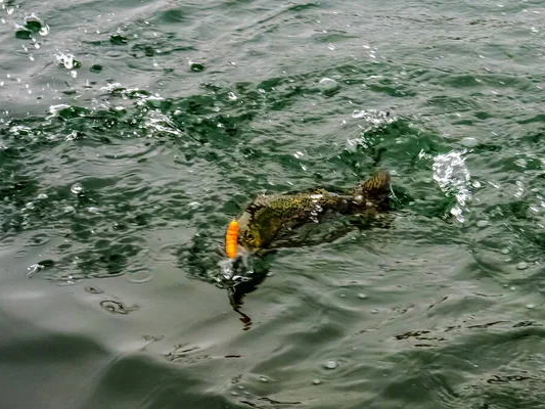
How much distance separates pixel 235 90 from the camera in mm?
7022

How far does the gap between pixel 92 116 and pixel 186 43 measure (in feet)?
6.98

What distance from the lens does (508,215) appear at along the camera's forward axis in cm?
520

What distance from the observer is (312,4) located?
30.7ft

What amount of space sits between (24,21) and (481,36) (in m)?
5.61

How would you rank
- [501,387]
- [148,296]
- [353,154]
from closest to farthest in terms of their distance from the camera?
[501,387] → [148,296] → [353,154]

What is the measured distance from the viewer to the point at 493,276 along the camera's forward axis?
4531 millimetres

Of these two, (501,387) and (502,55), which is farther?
(502,55)

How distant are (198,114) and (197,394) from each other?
11.9ft

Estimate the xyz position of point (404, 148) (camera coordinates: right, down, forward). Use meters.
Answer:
(1.17, -0.49, 6.17)

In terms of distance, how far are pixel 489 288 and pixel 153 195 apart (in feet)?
8.35

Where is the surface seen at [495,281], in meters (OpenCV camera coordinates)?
(1.43, 0.49, 4.48)

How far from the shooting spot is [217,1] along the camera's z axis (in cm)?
961

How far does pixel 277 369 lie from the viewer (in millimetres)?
3622

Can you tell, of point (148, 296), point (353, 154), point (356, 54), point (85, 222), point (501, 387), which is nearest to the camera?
point (501, 387)

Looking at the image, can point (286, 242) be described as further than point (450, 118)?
No

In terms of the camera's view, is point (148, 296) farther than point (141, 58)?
No

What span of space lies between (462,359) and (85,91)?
484cm

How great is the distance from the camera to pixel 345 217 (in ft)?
16.6

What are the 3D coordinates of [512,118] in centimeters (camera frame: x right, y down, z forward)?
(223, -80, 651)

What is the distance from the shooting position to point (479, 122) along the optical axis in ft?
21.3

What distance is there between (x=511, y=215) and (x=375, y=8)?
4.84 meters

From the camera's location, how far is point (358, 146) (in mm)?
6183
